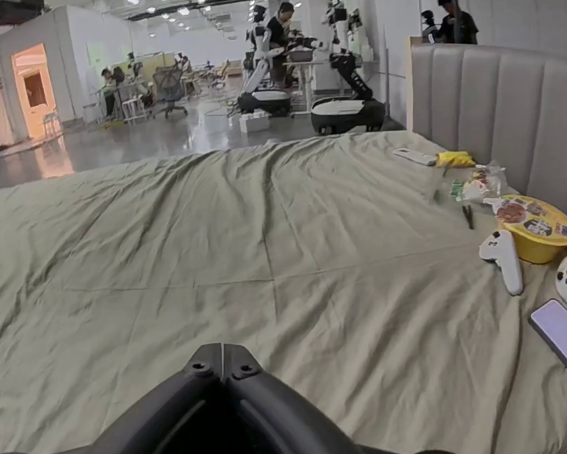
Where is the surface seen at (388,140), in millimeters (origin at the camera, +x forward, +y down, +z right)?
(1092, -311, 395)

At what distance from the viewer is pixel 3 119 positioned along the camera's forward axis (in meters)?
4.99

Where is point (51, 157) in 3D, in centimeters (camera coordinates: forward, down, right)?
(378.7, -106.9, -353.6)

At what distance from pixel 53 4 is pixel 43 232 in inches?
322.78

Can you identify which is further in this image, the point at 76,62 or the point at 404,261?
the point at 76,62

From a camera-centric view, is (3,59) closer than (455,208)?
No

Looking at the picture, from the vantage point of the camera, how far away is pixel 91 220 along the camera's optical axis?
670 mm

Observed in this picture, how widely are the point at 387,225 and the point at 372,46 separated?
373.8 centimetres

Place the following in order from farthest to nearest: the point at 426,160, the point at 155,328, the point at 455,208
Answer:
the point at 426,160 → the point at 455,208 → the point at 155,328

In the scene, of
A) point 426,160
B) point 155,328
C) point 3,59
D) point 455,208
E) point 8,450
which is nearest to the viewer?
point 8,450

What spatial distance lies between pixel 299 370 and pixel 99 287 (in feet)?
1.16

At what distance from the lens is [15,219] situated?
705 millimetres

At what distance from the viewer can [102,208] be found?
28.47 inches

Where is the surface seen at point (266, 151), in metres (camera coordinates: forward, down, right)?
(1.043, -0.256, -0.054)

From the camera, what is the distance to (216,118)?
4.54m

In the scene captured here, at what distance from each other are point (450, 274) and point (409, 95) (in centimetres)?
93.0

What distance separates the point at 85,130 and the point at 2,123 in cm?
262.2

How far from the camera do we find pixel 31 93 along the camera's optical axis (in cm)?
532.2

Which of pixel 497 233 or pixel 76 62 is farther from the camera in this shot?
pixel 76 62

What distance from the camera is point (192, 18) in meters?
6.04

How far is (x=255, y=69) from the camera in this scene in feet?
12.43

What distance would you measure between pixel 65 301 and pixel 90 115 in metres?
7.21

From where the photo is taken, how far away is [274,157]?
0.98 m
